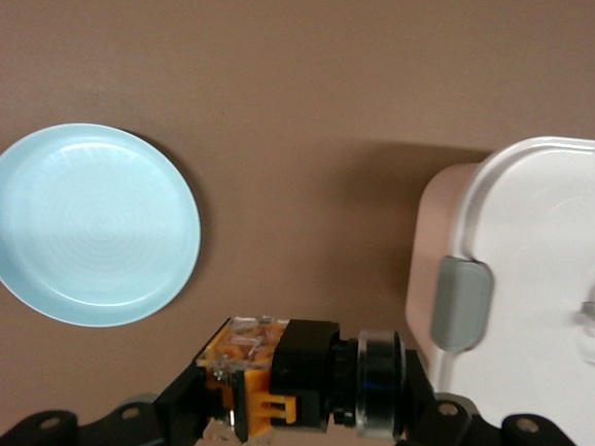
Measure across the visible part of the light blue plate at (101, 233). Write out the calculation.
Physical span: about 18.5 cm
Opposite edges: (100, 126), (100, 326)
Span in pixels = 326 - 126 = 200 px
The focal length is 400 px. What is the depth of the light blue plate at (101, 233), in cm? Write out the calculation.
Depth = focal length * physical span / span in pixels = 400 * 18.5 / 200 = 37.0 cm
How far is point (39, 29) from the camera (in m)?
0.336
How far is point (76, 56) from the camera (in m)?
0.344
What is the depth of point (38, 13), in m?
0.334
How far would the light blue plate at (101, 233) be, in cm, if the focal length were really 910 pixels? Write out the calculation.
Depth = focal length * physical span / span in pixels = 910 * 18.5 / 200 = 84.2 cm
